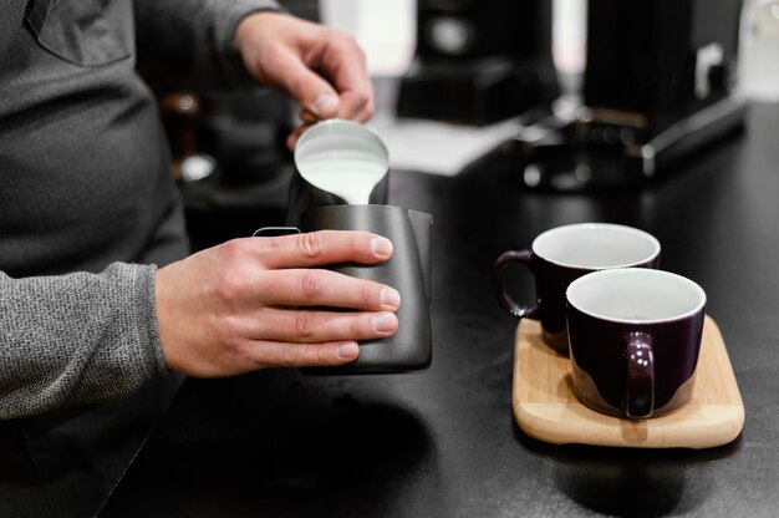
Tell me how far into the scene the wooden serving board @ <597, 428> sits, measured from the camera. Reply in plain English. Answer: The camera is separated from the wooden serving board @ <597, 428> by 0.925 m.
